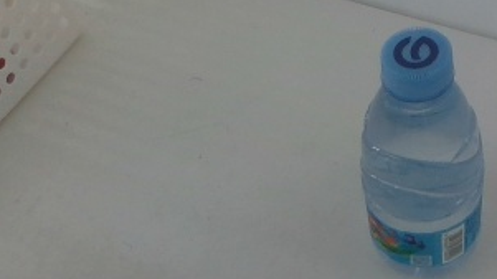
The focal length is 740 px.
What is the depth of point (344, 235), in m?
0.46
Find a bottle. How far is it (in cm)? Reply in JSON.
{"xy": [423, 157], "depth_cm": 34.8}
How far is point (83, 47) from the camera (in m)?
0.59
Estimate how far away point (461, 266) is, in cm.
43.9
